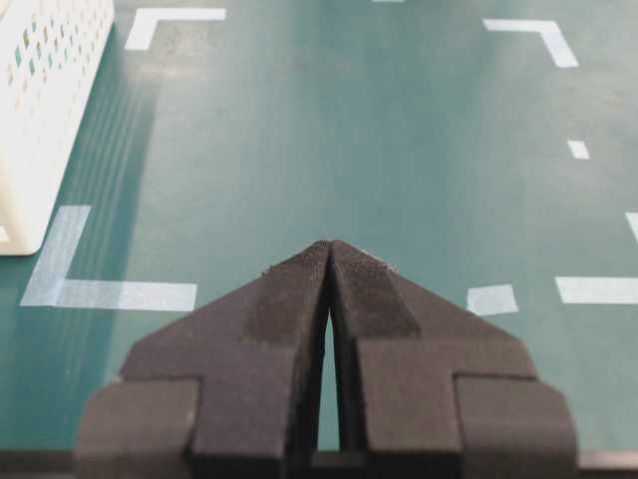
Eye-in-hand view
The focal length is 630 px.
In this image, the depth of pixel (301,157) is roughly 40.7 cm.
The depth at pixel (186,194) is 37.9 cm.
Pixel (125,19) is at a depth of 51.6 cm.
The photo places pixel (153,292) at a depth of 32.8 cm.
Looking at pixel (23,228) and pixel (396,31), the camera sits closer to pixel (23,228).
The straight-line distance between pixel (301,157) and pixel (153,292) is 13.6 cm.
